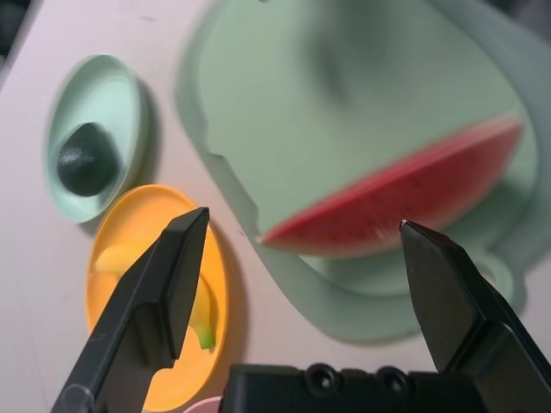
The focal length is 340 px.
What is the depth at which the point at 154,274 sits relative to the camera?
8.6cm

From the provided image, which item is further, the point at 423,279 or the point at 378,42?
the point at 378,42

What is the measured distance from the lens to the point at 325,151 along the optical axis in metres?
0.25

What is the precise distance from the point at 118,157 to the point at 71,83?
0.447 ft

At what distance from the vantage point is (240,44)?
302 millimetres

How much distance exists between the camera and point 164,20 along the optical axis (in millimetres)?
357

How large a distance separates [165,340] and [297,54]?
244 mm

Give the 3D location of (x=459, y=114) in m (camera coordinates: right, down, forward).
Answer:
(0.108, -0.056, 0.198)

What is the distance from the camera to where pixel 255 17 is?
0.29 metres

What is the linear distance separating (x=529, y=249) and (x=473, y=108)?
0.272ft

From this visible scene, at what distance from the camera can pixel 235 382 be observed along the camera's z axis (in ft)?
0.20

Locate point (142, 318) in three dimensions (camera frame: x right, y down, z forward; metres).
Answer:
(-0.031, 0.026, 0.079)

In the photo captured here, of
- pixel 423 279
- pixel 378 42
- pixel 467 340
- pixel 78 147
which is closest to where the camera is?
pixel 467 340

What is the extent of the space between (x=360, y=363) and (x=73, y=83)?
1.451ft

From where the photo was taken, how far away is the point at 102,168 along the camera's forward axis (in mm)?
362

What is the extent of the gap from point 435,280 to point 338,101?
0.18 m

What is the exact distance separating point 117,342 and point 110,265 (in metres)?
0.28

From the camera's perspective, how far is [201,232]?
114 millimetres

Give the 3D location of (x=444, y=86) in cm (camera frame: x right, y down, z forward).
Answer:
(10.2, -7.4, 20.4)

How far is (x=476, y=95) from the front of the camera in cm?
19.4

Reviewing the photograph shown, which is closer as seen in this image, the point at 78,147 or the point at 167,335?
the point at 167,335

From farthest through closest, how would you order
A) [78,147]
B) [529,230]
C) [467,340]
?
[78,147], [529,230], [467,340]

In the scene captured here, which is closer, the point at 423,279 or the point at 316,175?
the point at 423,279
